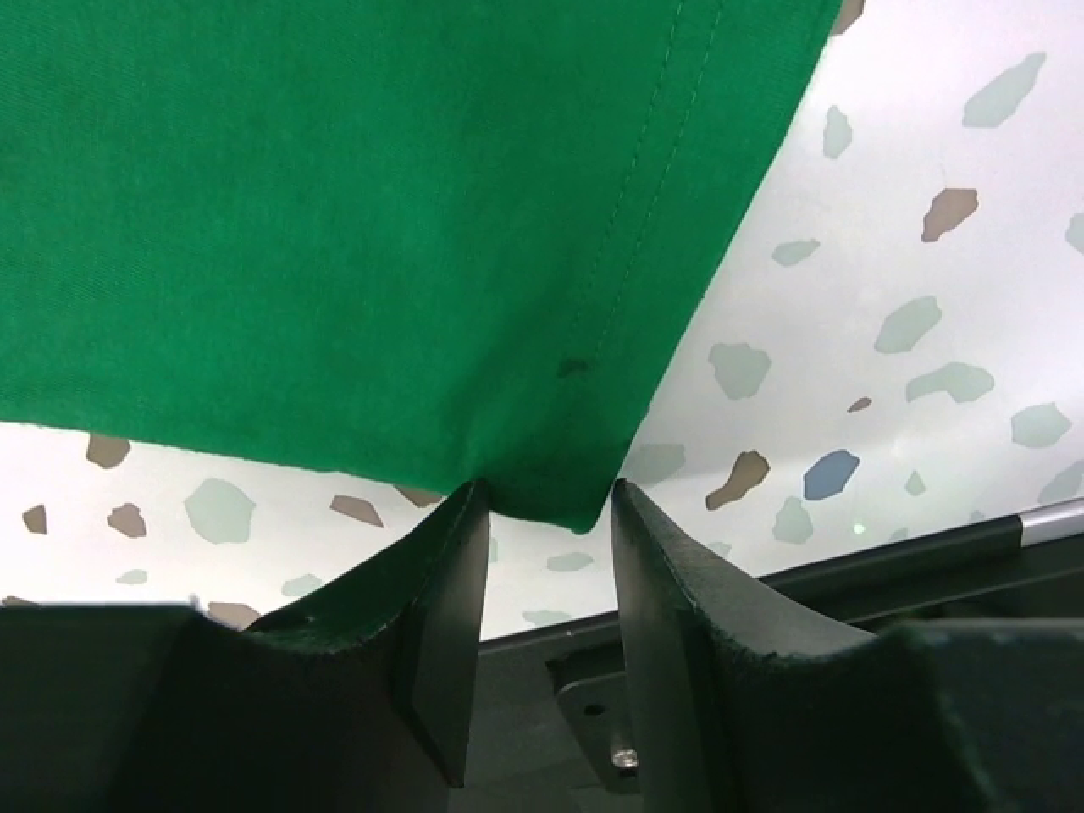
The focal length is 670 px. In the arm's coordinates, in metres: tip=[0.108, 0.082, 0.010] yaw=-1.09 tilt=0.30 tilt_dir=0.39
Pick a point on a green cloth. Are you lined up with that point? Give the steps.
Green cloth: pixel (393, 241)
Spot straight below the gripper: (548, 484)
Offset right in the image ~ -0.028 m
Offset up in the image ~ 0.057 m
Image right, in the arm's axes = (cos(yaw), sin(yaw)) = (cos(-1.09), sin(-1.09)) = (0.462, -0.887)
Image up, in the arm's axes = (-sin(yaw), cos(yaw)) = (0.887, 0.462)
Move = offset right * image right + offset up * image up = -0.028 * (0.462, -0.887) + 0.057 * (0.887, 0.462) = (0.038, 0.051) m
Goal = tip + move = (0.108, 0.082) + (0.038, 0.051) = (0.146, 0.133) m
Distance to move = sqrt(0.038**2 + 0.051**2) = 0.064 m
Lined up (within 0.02 m)? 0.064 >= 0.02, so no
